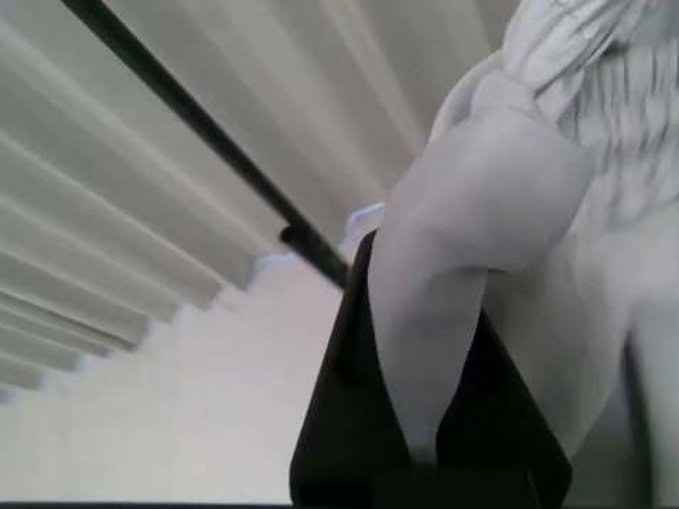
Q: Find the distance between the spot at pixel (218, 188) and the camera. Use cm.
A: 133.5 centimeters
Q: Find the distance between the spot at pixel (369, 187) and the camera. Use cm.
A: 145.1 centimeters
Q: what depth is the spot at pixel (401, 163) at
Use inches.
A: 54.5 inches
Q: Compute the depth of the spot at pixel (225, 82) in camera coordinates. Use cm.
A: 109.4 centimeters
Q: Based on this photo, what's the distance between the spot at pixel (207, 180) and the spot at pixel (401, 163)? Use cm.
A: 56.5 centimeters
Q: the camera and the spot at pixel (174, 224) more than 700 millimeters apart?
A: yes
